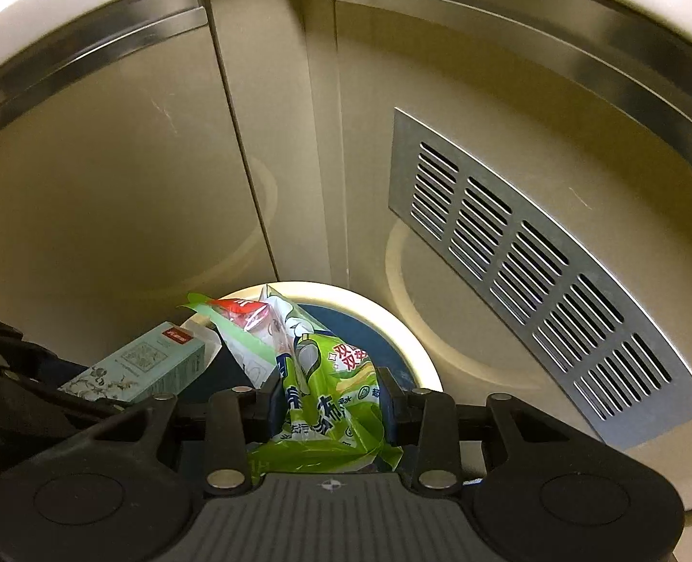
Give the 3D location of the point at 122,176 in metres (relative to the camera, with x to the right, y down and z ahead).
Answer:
(-0.160, -0.077, 0.216)

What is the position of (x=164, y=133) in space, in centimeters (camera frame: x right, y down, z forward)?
(-13.0, -10.8, 22.0)

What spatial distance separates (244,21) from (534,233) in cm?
22.2

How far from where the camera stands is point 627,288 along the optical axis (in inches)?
4.59

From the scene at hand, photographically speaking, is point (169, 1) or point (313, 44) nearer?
point (169, 1)

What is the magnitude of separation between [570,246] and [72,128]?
288mm

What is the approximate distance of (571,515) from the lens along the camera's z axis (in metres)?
0.040

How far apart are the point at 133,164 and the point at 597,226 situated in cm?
28.0

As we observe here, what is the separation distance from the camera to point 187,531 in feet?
0.133

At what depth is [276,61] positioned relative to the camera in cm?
22.5

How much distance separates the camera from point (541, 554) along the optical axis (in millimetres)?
35

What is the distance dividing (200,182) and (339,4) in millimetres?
175

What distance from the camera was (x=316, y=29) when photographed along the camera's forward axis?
20.6 centimetres

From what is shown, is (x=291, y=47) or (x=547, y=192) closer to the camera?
(x=547, y=192)

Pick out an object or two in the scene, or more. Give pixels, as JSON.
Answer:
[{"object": "bin", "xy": [402, 340]}, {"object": "metal vent grille", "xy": [529, 271]}, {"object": "box", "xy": [149, 363]}]

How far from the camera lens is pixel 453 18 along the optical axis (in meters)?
0.120

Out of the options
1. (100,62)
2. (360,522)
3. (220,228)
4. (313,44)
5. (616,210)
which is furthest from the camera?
(220,228)

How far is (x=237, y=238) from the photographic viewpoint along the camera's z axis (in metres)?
0.337
